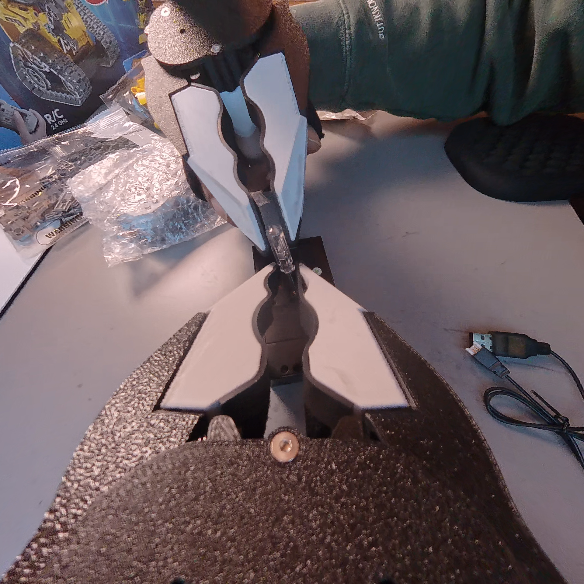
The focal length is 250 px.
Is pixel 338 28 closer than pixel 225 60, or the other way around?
pixel 225 60

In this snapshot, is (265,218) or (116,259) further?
(265,218)

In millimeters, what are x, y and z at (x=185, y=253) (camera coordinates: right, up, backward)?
(-98, 35, -224)

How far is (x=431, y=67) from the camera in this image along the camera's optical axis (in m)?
0.222

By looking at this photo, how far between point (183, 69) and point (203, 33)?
0.071 ft

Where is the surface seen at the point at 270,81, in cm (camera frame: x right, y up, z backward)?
(-1.1, 11.0, -12.8)

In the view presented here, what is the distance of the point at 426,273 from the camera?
0.673ft

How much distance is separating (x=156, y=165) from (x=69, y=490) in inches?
9.56

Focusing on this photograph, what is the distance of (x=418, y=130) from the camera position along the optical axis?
0.310 metres

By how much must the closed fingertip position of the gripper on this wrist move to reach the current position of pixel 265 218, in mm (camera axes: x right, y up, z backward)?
(-27, 58, -89)

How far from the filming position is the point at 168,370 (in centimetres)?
7.3

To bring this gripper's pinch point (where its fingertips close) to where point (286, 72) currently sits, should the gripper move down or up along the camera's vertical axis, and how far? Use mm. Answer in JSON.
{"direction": "up", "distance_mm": 100}

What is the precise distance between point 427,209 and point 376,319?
0.662 feet

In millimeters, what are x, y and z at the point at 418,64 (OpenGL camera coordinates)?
(113, 204, -220)

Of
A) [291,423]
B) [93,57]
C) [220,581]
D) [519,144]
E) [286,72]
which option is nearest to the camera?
[220,581]

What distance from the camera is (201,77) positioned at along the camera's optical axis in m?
0.137

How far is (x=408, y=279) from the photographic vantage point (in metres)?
0.203

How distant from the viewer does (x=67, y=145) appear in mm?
285

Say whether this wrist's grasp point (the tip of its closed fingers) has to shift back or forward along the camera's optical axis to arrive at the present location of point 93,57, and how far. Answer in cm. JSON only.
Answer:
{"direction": "forward", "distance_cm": 18.1}

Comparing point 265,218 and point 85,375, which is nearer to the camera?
point 85,375

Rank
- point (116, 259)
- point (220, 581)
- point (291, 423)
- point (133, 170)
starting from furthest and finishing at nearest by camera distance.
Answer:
1. point (133, 170)
2. point (116, 259)
3. point (291, 423)
4. point (220, 581)

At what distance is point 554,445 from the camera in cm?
14.3

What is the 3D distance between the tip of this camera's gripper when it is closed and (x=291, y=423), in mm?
97

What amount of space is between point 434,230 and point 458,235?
0.021m

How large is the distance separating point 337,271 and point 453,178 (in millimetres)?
178

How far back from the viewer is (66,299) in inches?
8.02

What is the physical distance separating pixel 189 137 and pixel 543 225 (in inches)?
11.89
